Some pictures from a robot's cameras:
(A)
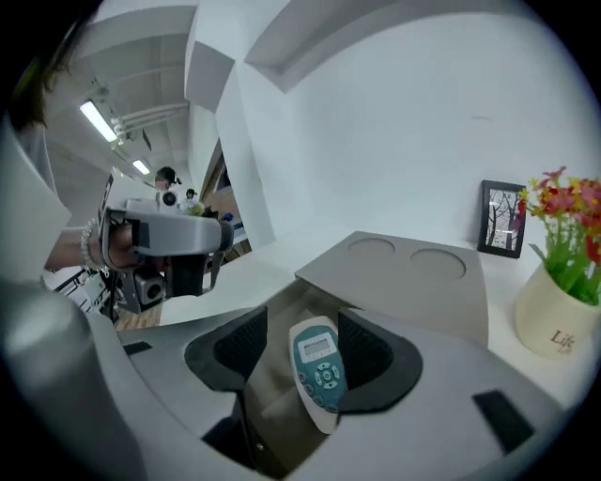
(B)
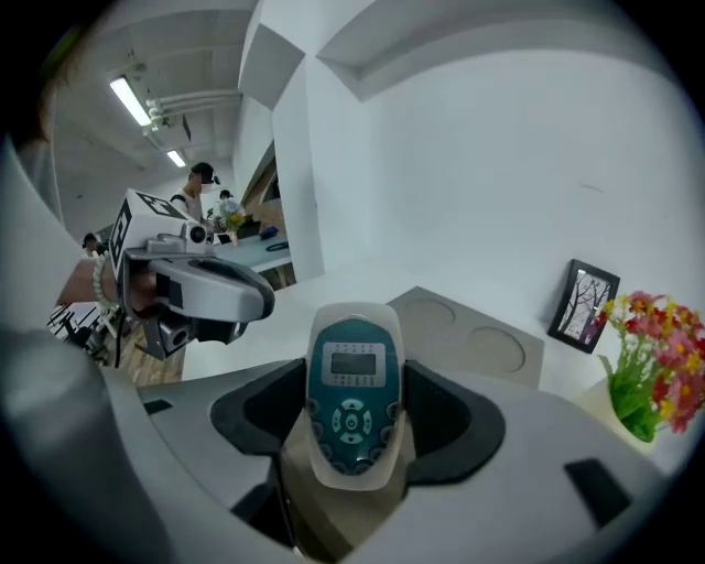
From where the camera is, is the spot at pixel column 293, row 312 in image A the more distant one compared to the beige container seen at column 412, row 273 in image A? Yes
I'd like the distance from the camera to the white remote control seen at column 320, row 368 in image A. 104mm
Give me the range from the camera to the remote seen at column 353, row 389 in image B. 78mm
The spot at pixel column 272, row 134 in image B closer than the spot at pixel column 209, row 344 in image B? No
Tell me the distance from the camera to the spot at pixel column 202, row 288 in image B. 86mm
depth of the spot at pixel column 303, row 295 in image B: 419mm
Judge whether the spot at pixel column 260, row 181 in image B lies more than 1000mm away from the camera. Yes
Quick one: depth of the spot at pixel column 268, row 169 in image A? 483mm
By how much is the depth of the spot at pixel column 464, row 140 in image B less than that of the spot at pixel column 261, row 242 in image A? 436mm
